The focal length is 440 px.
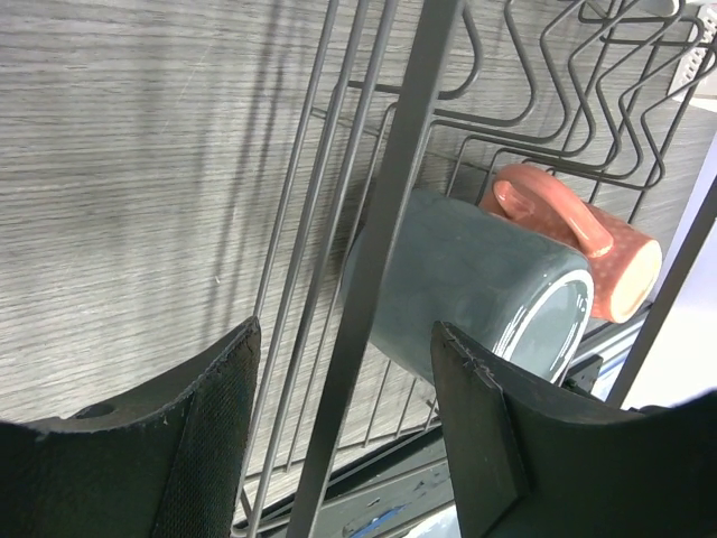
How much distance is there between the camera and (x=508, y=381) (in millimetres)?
89

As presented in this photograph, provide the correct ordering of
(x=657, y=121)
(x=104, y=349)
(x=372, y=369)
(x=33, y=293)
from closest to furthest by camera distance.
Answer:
(x=33, y=293) → (x=104, y=349) → (x=372, y=369) → (x=657, y=121)

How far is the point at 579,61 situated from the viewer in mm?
310

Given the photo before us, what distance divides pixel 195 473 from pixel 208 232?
0.421ft

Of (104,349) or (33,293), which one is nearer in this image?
(33,293)

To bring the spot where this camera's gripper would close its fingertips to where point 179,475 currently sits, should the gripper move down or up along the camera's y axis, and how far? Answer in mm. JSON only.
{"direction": "down", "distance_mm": 17}

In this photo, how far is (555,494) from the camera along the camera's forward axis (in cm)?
6.3

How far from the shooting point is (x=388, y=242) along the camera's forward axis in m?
0.098

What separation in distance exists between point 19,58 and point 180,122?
51 mm

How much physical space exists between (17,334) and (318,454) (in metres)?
0.130

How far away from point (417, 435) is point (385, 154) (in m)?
0.344

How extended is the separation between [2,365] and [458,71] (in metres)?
0.254

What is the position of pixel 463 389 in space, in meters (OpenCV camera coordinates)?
(0.025, 0.029, 0.106)

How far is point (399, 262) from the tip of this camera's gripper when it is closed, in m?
0.052

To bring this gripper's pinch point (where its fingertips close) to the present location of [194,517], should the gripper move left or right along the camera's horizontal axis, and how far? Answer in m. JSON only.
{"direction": "left", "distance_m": 0.028}

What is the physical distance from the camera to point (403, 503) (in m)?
0.405

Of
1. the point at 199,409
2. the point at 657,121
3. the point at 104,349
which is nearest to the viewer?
the point at 199,409

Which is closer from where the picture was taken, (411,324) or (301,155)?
(411,324)

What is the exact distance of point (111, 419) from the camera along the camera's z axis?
0.065 meters

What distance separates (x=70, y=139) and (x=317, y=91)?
0.102 metres

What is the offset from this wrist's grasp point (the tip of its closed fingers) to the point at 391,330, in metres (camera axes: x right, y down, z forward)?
(0.017, 0.007, 0.042)

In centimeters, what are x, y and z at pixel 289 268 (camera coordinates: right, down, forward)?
(-3.4, -0.1, 21.4)

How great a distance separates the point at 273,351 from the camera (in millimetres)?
209

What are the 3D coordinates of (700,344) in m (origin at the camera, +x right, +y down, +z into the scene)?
(0.531, 0.114, 0.676)

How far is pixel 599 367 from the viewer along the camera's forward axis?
0.585 m

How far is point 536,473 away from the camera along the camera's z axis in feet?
0.217

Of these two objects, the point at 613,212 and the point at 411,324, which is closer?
the point at 411,324
